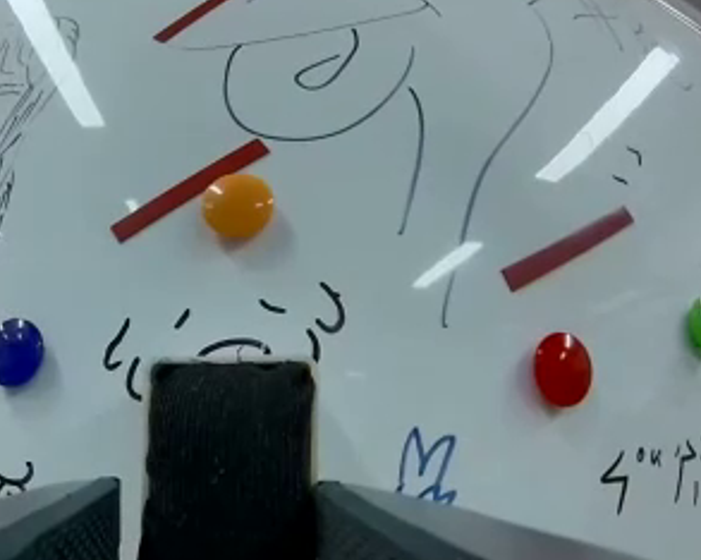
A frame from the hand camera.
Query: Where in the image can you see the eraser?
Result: (226, 441)
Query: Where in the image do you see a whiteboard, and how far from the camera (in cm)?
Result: (398, 8), 22.6 cm
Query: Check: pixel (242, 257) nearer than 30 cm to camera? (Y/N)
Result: Y
